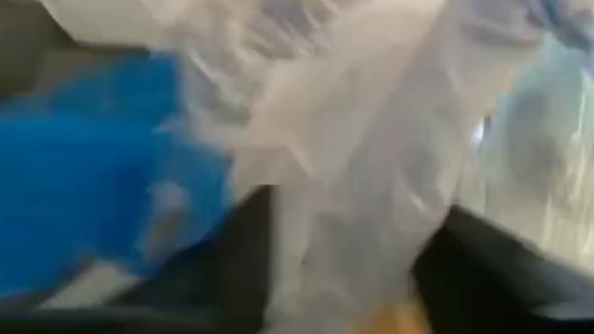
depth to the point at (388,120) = 9.7 centimetres
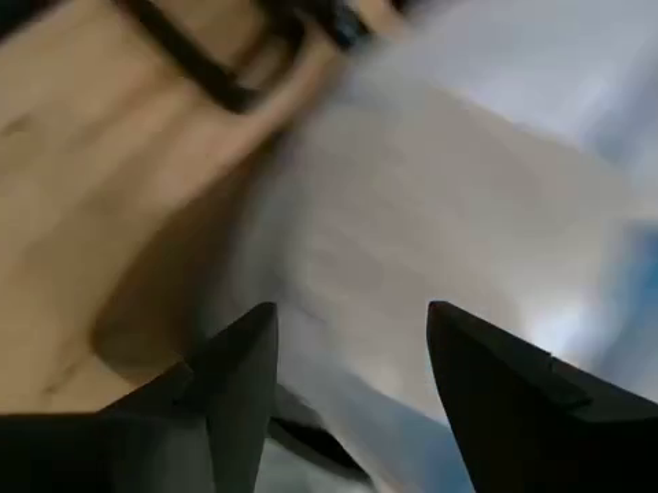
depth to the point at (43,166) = 39.7 centimetres
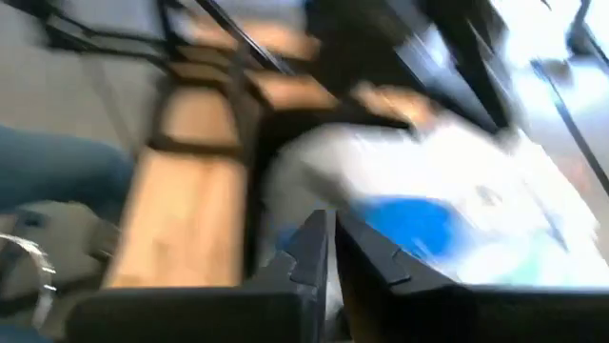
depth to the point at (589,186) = 173.8 centimetres
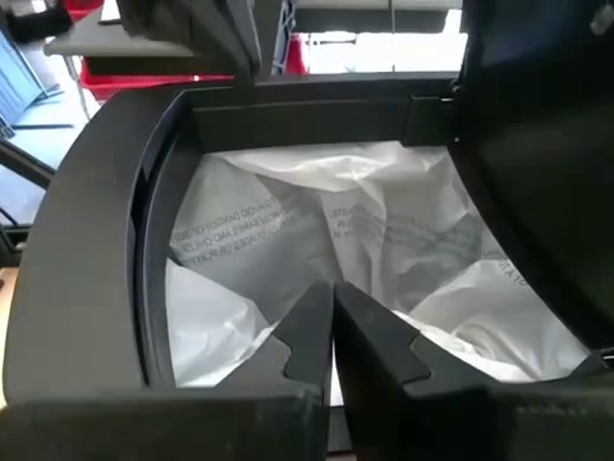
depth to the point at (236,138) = 22.4 centimetres
